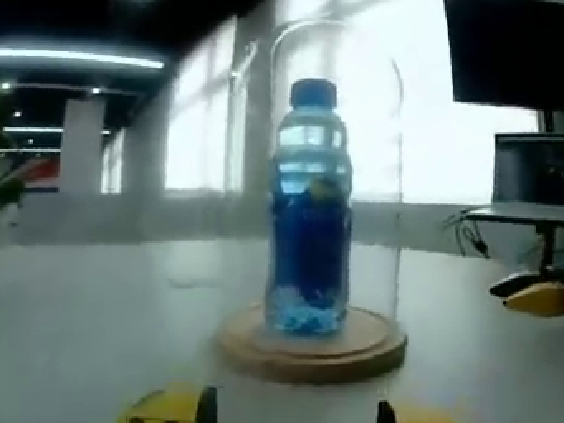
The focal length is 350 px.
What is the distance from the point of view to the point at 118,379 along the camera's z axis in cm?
20.5

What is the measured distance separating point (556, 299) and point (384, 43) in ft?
5.454

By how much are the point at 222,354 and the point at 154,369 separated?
0.194ft

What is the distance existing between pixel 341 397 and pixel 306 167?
0.166m

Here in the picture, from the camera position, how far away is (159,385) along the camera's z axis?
0.671 feet

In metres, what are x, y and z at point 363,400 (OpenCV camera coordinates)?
(0.050, 0.118, 0.192)

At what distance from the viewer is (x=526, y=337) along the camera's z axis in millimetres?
270

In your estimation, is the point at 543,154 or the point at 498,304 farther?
the point at 543,154

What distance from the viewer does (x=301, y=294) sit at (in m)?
0.267

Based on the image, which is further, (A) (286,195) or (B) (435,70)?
(B) (435,70)

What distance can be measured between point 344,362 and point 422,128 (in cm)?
141.1

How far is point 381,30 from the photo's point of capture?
62.51 inches

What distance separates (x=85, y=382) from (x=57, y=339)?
3.88 inches

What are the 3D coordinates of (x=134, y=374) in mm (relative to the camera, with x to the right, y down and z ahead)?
(-109, 114, 217)

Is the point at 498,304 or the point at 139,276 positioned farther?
the point at 139,276

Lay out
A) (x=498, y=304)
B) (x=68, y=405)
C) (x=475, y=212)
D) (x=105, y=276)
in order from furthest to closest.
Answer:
(x=475, y=212) > (x=105, y=276) > (x=498, y=304) > (x=68, y=405)

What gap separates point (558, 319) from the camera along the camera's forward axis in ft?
1.021

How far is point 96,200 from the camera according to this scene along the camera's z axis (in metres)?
1.100

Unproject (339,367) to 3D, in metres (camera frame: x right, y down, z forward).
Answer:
(0.039, 0.106, 0.220)

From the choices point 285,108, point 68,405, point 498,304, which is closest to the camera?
point 68,405

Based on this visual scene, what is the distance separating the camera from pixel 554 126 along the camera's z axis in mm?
869

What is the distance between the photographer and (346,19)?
1.766m

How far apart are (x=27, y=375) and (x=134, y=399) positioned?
0.093 meters
